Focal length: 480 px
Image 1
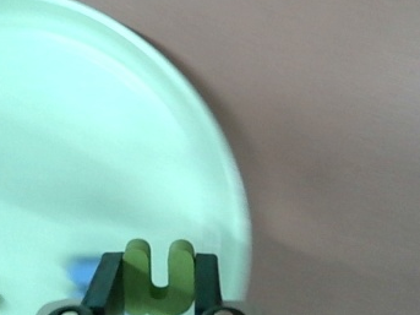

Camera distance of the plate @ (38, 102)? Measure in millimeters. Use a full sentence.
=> Relative to the camera, the plate @ (38, 102) sits at a depth of 200 mm.
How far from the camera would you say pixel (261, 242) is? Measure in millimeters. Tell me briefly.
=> Pixel (261, 242) appears at a camera distance of 218 mm.
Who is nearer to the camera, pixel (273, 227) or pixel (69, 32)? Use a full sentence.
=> Between pixel (273, 227) and pixel (69, 32), the one closer to the camera is pixel (69, 32).
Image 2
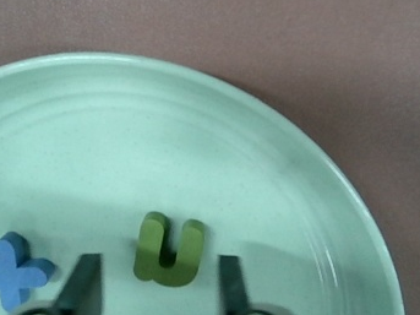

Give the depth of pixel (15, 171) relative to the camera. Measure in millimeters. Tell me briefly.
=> The distance from the camera to pixel (15, 171) is 175 mm.
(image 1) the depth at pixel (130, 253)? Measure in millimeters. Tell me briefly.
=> Pixel (130, 253) lies at roughly 151 mm from the camera.
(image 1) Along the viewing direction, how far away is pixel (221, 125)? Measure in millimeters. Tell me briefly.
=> Along the camera's viewing axis, pixel (221, 125) is 205 mm out.
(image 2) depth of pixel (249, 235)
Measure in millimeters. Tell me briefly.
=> Pixel (249, 235) has a depth from the camera of 177 mm.
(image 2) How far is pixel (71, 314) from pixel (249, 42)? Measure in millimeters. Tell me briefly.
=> Straight-line distance, pixel (71, 314) to pixel (249, 42): 103 mm.
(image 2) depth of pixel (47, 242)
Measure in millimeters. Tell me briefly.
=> The depth of pixel (47, 242) is 182 mm.
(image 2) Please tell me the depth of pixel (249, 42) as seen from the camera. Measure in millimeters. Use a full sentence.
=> From the look of it, pixel (249, 42) is 165 mm from the camera.
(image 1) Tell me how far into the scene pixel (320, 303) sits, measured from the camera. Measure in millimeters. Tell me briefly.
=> The distance from the camera to pixel (320, 303) is 225 mm.
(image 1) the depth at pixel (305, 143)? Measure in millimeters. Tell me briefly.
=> Pixel (305, 143) is at a depth of 206 mm.
